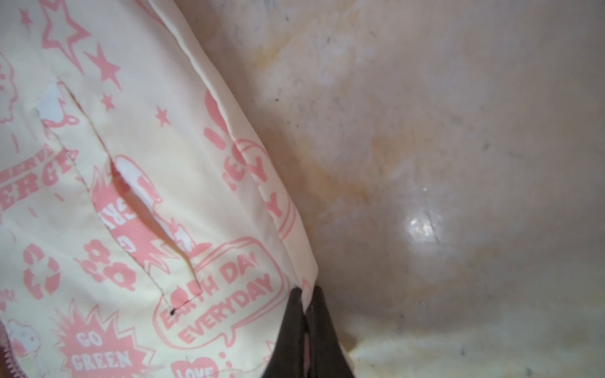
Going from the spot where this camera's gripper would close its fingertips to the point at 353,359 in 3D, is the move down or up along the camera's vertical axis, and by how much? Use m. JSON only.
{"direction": "down", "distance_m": 0.025}

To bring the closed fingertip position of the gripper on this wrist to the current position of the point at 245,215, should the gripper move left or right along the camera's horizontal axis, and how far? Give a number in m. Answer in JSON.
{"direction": "left", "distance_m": 0.025}

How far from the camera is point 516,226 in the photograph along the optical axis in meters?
0.076

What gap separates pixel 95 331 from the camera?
0.117 metres

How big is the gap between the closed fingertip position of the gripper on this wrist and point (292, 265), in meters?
0.024

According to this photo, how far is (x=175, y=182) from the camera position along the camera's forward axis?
8.7 cm

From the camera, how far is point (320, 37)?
0.075 m

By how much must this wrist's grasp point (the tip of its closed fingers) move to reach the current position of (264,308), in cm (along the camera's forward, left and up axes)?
(0.2, 1.9, -0.2)

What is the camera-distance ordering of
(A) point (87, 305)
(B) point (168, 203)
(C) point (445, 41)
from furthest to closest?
(A) point (87, 305) > (B) point (168, 203) > (C) point (445, 41)

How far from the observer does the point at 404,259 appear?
8.6 centimetres

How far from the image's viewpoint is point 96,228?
99mm

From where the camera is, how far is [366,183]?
0.083 metres

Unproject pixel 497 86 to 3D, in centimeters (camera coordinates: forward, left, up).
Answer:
(6.9, -6.3, 3.0)

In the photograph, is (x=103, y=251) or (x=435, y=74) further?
(x=103, y=251)

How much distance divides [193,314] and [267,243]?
0.180 ft

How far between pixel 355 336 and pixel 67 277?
0.150 m

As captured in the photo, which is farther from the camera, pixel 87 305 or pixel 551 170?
pixel 87 305

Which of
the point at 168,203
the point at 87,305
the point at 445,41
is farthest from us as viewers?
the point at 87,305

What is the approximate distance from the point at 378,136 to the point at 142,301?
13.4 cm

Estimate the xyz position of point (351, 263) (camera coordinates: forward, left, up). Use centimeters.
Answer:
(9.0, -2.0, -3.1)

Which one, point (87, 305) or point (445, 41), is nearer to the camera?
point (445, 41)

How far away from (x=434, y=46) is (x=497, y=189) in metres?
0.051

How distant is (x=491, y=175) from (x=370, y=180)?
0.041 meters

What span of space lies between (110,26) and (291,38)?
0.065 metres

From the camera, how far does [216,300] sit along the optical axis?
3.92 inches

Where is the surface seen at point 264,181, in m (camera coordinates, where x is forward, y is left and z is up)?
(0.082, 0.015, 0.001)

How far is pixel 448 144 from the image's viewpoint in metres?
0.075
